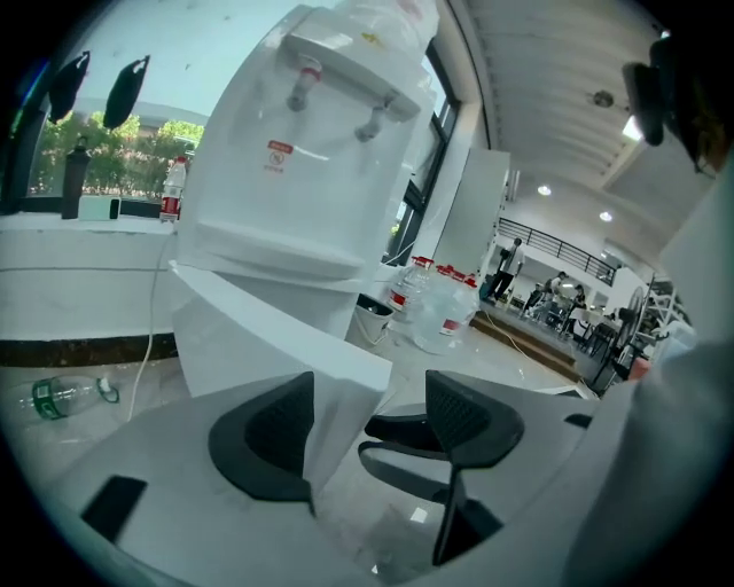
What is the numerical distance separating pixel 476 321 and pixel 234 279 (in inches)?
91.45

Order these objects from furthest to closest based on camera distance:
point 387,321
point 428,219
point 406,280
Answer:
point 428,219
point 406,280
point 387,321

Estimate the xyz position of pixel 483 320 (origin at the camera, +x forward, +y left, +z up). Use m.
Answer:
(1.942, -1.434, -0.365)

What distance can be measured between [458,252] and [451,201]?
20.77 inches

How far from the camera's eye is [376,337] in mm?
755

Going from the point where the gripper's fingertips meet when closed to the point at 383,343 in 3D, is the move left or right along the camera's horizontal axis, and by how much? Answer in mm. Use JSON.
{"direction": "right", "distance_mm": 70}

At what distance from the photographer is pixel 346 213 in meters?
0.261

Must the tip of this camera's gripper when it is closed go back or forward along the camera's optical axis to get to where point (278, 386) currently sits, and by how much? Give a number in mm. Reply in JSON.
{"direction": "back", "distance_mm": 47}

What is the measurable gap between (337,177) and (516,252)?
4.024m

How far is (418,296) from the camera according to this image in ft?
3.424

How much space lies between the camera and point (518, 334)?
5.808 ft

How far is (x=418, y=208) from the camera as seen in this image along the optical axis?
1.640m

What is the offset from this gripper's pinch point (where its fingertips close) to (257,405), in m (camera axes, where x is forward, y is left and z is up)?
(-0.062, 0.047, 0.013)

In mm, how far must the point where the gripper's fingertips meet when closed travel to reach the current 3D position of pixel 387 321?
656

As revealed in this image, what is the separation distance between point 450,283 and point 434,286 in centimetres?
9.7

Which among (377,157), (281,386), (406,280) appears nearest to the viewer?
(281,386)

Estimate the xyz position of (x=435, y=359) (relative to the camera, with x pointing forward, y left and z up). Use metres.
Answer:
(0.949, -0.387, -0.402)

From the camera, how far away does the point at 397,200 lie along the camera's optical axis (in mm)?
262

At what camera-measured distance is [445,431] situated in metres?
0.064

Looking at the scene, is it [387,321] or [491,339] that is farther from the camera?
[491,339]

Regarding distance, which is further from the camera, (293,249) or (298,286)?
(298,286)

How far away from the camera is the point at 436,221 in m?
1.592

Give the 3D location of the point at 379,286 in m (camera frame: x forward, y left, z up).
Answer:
(1.124, -0.061, 0.036)

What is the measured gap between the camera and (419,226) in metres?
1.690

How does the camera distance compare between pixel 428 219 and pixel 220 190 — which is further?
pixel 428 219

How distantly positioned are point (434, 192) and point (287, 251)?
1.867 metres

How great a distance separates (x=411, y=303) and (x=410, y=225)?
3.458 ft
